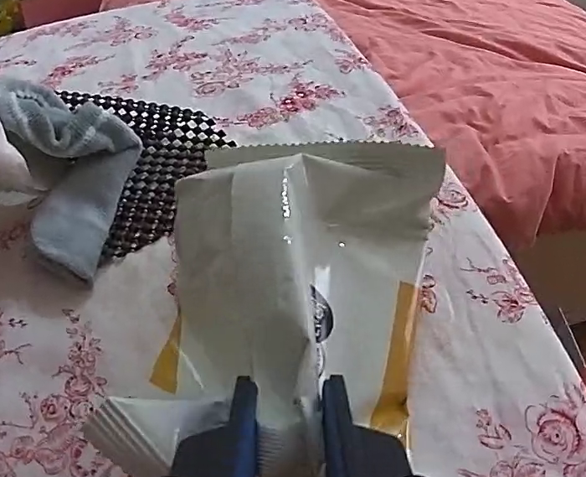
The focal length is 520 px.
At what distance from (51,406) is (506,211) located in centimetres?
61.3

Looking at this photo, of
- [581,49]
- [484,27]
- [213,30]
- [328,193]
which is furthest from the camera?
[484,27]

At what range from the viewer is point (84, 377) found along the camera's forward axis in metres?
0.15

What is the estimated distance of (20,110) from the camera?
17.2 cm

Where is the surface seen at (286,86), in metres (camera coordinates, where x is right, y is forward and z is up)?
(-0.003, 0.280, 0.085)

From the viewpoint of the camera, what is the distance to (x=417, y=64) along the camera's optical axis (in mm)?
904

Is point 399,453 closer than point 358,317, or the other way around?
point 399,453

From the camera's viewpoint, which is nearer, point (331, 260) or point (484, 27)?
point (331, 260)

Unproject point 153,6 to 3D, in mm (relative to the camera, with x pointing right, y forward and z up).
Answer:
(-123, 413, 207)

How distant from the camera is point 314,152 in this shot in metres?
0.18

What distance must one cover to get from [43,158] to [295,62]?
0.18 meters

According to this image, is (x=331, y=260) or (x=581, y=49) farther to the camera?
(x=581, y=49)

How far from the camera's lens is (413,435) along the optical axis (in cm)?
13.2

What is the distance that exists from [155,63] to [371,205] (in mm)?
207

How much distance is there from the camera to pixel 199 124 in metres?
0.23

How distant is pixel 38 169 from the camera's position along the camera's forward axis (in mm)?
179

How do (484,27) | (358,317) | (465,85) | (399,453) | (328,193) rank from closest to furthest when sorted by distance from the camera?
(399,453), (358,317), (328,193), (465,85), (484,27)

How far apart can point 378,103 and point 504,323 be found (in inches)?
5.78

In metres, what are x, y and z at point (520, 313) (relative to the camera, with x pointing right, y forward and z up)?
(0.077, 0.161, -0.025)

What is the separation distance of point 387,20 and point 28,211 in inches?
43.13

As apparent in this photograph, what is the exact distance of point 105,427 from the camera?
11.1 centimetres

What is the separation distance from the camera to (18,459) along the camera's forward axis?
12.4cm

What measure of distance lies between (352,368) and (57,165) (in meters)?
0.13
